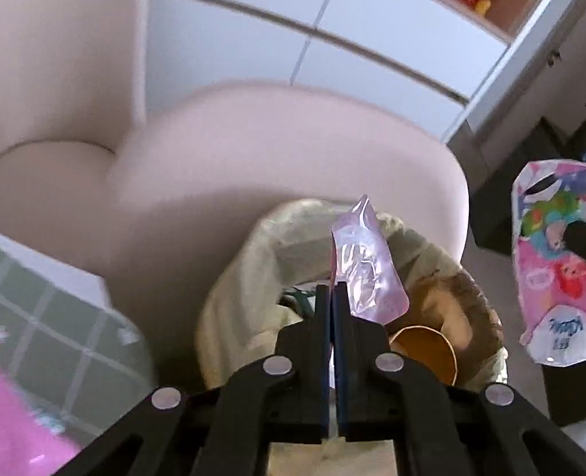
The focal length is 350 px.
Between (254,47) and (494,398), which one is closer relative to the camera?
(494,398)

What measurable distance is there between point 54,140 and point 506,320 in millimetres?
1845

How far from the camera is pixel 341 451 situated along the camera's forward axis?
166mm

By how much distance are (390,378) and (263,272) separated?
0.558ft

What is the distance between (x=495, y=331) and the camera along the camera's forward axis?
0.249 meters

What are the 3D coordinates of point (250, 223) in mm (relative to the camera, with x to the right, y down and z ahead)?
(-34, -12, 283)

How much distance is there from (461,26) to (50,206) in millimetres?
950

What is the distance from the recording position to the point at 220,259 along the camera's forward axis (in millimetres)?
285

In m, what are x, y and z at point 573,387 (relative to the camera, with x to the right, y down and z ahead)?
(1.264, 0.733, 1.130)

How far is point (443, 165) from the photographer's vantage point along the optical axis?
0.314 m

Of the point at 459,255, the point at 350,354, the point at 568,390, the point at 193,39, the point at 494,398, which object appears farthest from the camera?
the point at 568,390

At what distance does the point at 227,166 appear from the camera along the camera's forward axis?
0.253 m

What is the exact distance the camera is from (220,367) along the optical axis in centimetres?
22.8

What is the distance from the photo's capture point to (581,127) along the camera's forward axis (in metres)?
1.242

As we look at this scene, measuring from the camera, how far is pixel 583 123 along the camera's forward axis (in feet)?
4.076

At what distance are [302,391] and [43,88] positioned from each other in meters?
0.799

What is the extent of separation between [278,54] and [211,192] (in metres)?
0.596

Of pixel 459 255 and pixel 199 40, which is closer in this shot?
pixel 459 255

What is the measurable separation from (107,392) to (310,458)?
0.440ft

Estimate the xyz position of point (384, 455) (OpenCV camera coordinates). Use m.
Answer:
(0.046, 0.118, 0.158)

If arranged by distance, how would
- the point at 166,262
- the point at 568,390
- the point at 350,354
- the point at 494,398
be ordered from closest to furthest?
the point at 494,398, the point at 350,354, the point at 166,262, the point at 568,390

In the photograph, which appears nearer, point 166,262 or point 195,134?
point 195,134

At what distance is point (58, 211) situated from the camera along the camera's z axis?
601mm
